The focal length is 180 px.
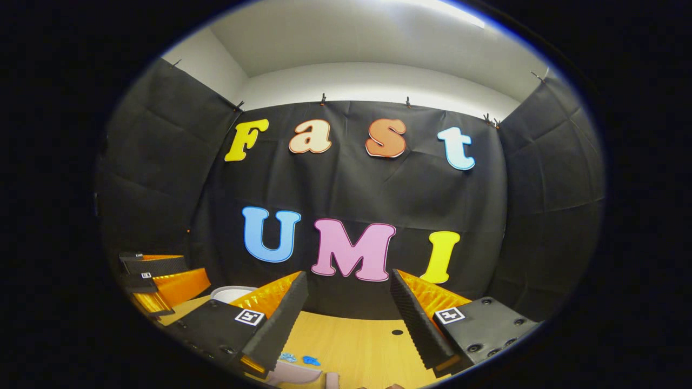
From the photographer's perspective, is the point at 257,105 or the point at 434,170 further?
the point at 257,105

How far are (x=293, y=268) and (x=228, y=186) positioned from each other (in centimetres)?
83.1

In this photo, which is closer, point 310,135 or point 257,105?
point 310,135

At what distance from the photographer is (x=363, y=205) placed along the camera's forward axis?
0.940 meters

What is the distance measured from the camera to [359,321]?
0.736m

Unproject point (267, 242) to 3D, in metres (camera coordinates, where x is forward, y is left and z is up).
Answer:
(0.973, 0.497, -0.312)

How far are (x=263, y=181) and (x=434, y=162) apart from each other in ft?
3.624

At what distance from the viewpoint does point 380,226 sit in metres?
0.906

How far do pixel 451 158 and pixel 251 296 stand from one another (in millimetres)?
1176

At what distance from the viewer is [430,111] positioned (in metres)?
1.071

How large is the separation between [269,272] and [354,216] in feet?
2.220

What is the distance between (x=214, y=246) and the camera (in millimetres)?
1006

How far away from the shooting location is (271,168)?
1.063m

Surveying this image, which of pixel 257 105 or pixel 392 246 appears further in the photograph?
pixel 257 105

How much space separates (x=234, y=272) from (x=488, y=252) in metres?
1.707

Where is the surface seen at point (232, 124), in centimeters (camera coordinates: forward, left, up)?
(124.4, 108.6, 80.1)

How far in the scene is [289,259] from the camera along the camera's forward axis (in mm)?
935

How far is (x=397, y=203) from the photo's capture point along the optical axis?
0.919 metres

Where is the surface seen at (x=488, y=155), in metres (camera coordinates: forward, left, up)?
(0.892, -1.011, 0.351)

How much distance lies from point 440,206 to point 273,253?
1.033 m

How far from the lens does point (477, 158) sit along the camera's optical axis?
2.968ft
